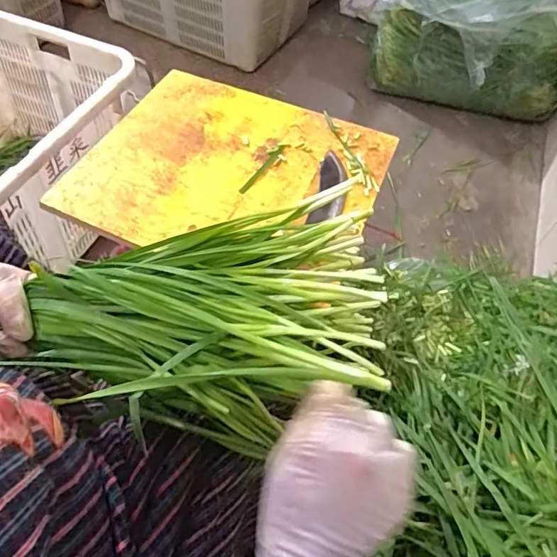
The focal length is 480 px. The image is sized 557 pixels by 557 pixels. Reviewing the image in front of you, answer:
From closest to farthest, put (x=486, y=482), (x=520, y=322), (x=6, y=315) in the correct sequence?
(x=6, y=315) → (x=486, y=482) → (x=520, y=322)

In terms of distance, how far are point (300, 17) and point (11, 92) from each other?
1078 mm

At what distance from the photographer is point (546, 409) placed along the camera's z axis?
0.558 metres

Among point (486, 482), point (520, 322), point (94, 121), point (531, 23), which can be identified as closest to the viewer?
point (486, 482)

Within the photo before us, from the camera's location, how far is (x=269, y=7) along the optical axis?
132.5cm

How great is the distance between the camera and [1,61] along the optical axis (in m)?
1.053

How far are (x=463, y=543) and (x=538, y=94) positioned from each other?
124.8 centimetres

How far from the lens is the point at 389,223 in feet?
3.936

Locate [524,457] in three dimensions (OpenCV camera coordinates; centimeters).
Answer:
(25.2, 18.2, 52.5)

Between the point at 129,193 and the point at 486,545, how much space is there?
0.573 m

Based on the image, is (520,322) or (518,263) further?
(518,263)

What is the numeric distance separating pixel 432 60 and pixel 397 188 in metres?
0.405

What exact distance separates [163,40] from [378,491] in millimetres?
1695

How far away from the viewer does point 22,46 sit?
3.287ft

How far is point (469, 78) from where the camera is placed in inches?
50.94

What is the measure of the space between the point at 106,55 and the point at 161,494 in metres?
0.894

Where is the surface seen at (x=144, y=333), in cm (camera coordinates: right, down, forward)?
(-9.8, 3.9, 34.7)

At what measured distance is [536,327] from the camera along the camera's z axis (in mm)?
668

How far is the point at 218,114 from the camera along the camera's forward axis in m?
0.763

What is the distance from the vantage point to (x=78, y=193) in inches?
25.35

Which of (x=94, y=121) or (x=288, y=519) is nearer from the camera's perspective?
(x=288, y=519)

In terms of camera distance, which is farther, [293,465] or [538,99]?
[538,99]

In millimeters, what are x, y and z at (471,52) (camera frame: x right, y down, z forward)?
(514, -607, 1258)
